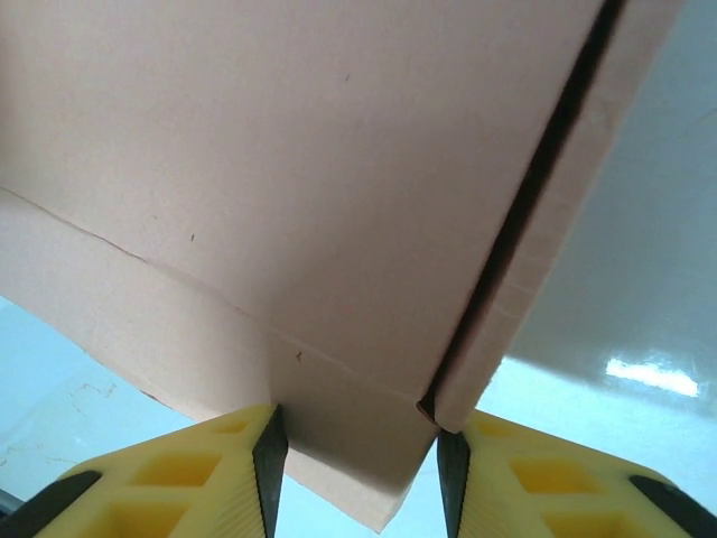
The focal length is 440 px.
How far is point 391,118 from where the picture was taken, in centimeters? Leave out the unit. 6.5
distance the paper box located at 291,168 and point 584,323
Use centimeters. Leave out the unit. 7.4
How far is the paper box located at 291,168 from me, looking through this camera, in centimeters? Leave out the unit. 7.4
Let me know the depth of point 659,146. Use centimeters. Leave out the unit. 8.4
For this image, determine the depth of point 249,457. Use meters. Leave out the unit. 0.069
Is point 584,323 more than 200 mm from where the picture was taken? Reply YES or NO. NO
